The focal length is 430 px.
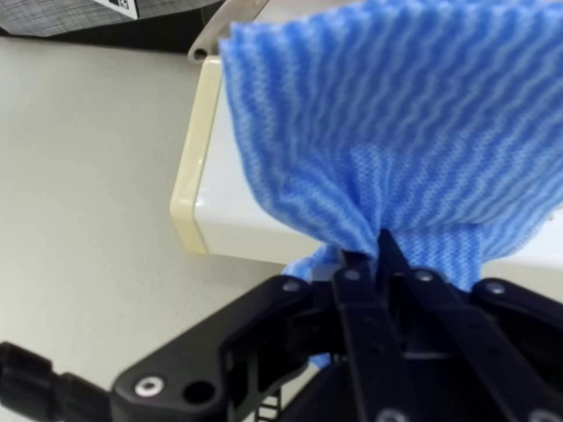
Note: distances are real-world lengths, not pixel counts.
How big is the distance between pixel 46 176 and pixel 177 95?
24.0 cm

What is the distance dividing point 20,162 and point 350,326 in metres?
0.72

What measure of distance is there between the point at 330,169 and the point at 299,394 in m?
0.08

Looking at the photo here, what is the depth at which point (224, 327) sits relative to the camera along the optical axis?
101 mm

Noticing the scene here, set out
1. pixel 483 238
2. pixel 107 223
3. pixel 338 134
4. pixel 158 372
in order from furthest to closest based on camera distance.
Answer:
pixel 107 223 > pixel 483 238 > pixel 338 134 > pixel 158 372

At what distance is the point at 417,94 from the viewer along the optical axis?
0.13m

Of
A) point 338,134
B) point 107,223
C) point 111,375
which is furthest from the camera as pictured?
point 107,223

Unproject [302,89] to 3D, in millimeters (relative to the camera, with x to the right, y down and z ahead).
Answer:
(6, -34, 119)

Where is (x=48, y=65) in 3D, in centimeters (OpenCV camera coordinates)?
(-42.2, -26.5, 78.3)

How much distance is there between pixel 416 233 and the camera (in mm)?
157

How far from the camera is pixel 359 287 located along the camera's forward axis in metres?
0.12

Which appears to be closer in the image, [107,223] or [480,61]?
[480,61]

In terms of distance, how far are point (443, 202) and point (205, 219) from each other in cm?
23.8

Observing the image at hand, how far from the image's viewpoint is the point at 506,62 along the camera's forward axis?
124 mm

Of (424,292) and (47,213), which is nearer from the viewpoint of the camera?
(424,292)

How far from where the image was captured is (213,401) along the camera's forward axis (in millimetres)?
86

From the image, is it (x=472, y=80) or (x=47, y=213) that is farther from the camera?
(x=47, y=213)

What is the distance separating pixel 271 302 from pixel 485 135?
88 mm

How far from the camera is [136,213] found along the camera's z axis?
1.993ft

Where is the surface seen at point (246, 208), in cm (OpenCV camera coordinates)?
(-2.8, -0.2, 34.9)

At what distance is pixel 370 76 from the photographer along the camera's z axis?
0.12 m

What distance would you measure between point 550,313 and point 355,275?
0.165ft

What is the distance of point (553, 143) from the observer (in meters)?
0.14
